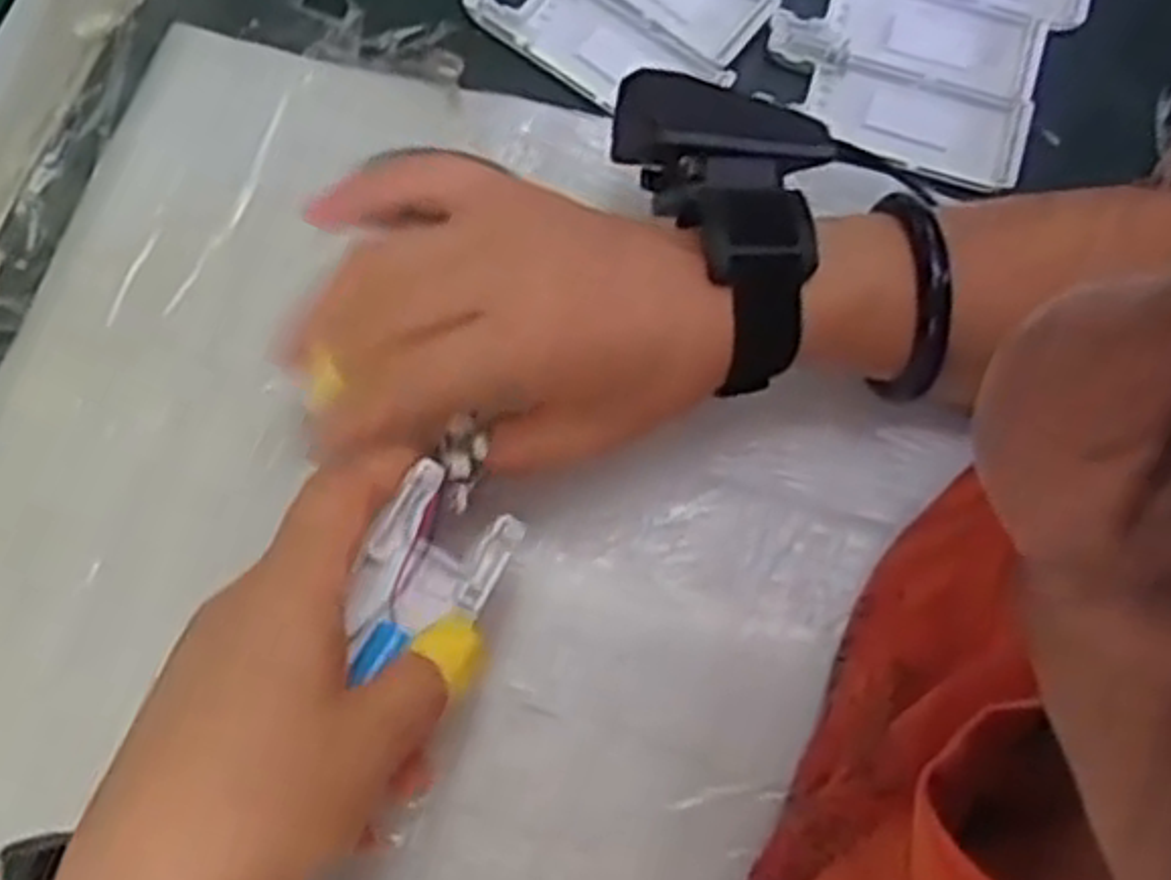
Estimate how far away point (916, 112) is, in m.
0.487
